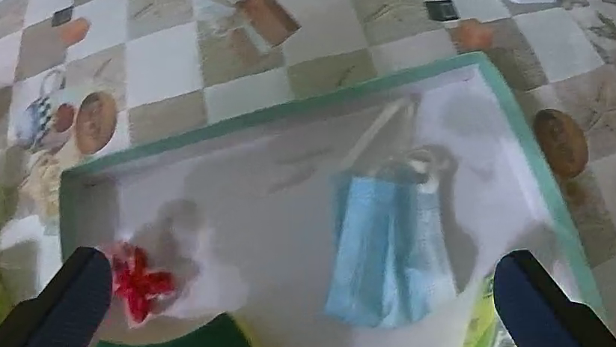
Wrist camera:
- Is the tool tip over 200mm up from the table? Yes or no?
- no
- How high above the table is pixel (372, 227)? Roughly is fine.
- around 35mm
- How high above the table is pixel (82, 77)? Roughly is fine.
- around 0mm
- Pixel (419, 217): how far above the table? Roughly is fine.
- around 20mm
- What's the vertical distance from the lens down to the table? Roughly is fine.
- around 275mm
